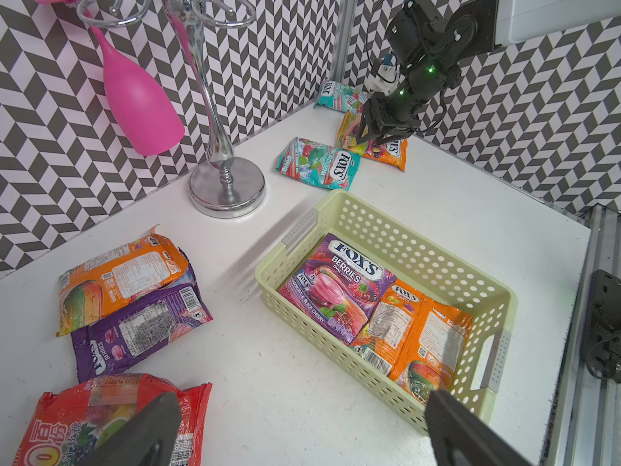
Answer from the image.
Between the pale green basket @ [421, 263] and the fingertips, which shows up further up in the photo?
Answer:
The pale green basket @ [421, 263].
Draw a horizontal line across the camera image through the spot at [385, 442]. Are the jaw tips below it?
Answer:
No.
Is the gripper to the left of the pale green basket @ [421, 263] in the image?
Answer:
Yes.
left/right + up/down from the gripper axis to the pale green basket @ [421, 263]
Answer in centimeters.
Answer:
20.3 to the right, then 11.0 down
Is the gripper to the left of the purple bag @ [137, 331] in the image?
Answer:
No.
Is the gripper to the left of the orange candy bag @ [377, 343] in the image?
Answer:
Yes.
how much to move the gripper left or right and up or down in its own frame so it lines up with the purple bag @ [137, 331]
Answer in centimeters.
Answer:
19.9 to the left, then 15.8 down
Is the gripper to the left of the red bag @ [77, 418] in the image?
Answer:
No.
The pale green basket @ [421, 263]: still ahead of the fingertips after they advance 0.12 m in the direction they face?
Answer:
Yes.
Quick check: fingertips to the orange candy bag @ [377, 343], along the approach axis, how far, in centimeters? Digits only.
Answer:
19.7
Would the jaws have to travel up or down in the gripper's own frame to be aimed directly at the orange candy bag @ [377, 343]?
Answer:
down
